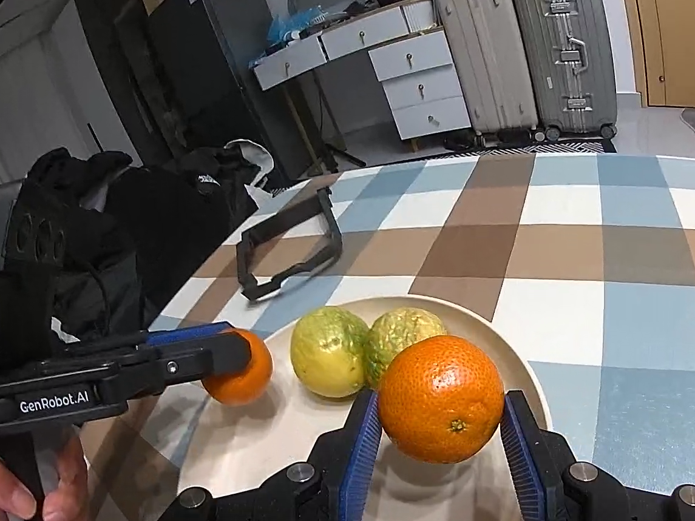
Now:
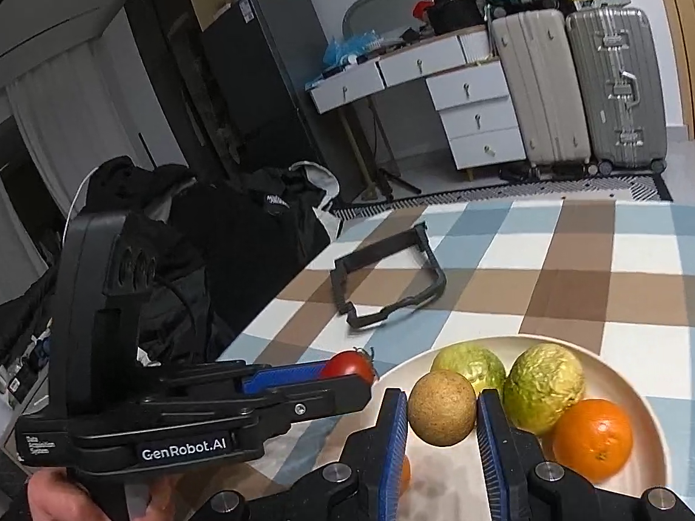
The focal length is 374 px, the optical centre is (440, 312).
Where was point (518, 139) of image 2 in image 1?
[462, 108]
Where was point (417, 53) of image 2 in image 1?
[359, 25]
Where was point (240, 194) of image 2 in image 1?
[175, 176]
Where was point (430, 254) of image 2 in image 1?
[329, 218]
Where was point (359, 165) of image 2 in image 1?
[304, 141]
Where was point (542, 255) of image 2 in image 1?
[447, 212]
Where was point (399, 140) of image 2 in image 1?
[344, 114]
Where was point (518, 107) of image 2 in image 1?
[461, 75]
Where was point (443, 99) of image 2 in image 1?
[386, 70]
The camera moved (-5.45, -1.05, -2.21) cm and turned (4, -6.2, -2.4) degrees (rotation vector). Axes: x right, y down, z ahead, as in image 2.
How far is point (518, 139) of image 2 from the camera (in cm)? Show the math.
In image 1: (462, 108)
Lens distortion: too large to triangulate
Depth by eye ≈ 151.9 cm
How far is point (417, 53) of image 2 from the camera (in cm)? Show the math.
In image 1: (359, 25)
Lens distortion: too large to triangulate
Depth by eye ≈ 135.2 cm
